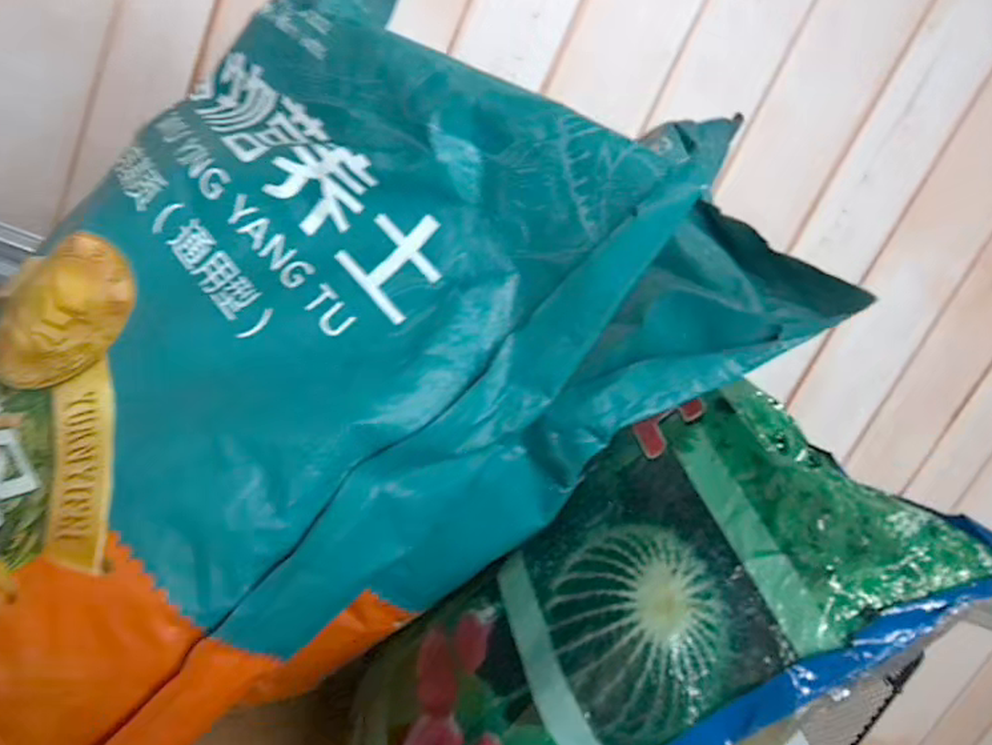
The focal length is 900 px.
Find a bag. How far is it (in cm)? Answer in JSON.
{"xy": [322, 348], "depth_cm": 25.6}
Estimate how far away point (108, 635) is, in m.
0.25
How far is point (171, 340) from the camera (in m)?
0.27
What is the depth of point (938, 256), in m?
0.65
